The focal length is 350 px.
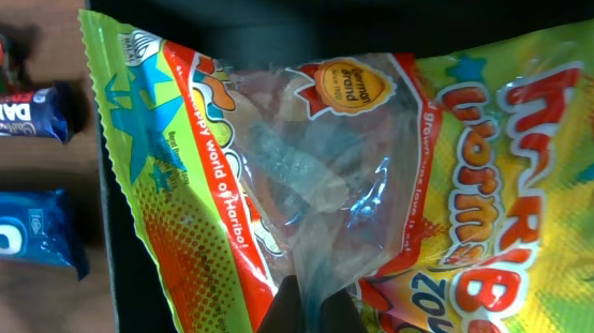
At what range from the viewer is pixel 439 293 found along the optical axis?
0.478 ft

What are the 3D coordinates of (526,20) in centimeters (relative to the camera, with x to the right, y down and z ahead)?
(11.0, -7.0, 16.3)

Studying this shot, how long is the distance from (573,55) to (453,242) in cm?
9.3

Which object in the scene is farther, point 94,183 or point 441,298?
point 94,183

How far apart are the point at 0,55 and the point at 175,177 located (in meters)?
0.183

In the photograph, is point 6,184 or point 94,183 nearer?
point 94,183

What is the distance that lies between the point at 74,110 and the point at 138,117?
139 millimetres

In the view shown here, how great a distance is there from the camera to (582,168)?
5.24 inches

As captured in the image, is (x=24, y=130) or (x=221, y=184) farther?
(x=24, y=130)

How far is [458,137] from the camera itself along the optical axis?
0.472 ft

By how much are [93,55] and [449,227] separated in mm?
151

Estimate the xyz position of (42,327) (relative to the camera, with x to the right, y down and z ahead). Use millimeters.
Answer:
(-195, 123, 267)

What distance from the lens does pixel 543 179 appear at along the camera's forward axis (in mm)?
139

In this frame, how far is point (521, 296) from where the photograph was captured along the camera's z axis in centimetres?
14.4

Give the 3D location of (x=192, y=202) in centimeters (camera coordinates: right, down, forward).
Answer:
(-3.8, 1.3, 12.8)

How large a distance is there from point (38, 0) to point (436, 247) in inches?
11.07

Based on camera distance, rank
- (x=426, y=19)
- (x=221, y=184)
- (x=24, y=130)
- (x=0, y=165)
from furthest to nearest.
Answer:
(x=0, y=165) > (x=24, y=130) > (x=426, y=19) > (x=221, y=184)

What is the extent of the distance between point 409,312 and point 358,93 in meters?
0.093

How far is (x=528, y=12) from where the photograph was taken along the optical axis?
16.4 cm

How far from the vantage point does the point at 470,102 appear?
0.495 feet

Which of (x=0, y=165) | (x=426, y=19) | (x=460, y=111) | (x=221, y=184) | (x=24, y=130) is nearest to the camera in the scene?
(x=221, y=184)

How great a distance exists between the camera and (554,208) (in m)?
0.138

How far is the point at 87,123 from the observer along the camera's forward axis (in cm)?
23.1
